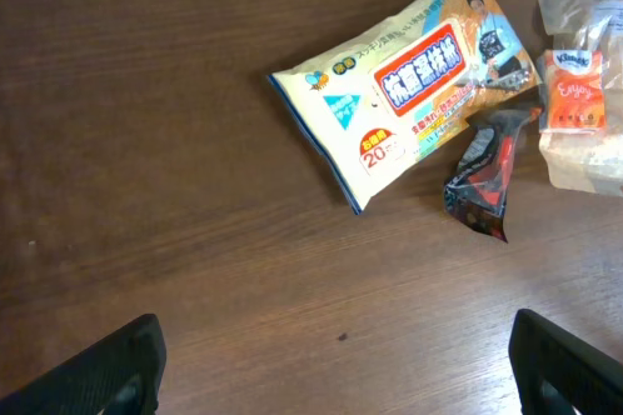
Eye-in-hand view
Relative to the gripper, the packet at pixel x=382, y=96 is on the right.
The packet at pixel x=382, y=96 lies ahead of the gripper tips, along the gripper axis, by 27 cm.
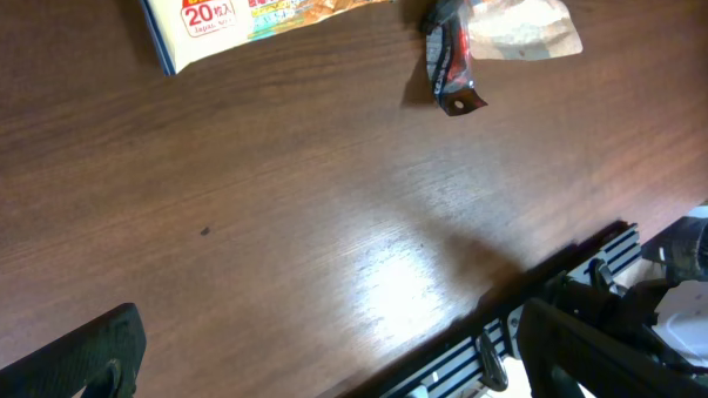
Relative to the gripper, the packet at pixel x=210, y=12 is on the left.
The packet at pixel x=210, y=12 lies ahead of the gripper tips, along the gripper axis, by 24 cm.
